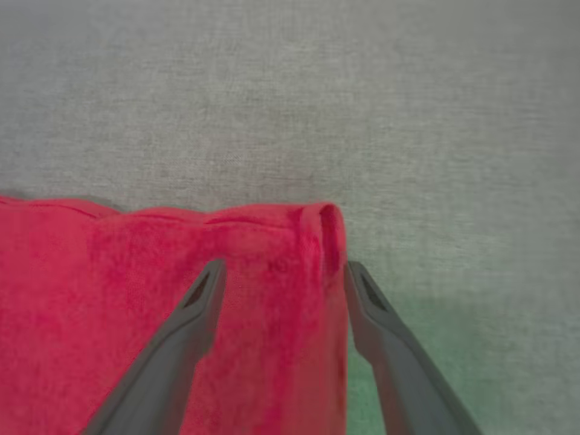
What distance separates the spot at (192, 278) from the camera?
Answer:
11.7 cm
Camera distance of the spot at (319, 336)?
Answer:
11.0 cm
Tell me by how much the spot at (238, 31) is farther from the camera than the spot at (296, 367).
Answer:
6.8 cm
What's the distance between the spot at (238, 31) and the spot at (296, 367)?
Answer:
17.8 cm
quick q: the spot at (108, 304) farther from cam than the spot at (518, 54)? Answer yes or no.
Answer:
no
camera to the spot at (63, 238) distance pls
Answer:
12.2 cm
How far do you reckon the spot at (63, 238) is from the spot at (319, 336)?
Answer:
11.4 cm
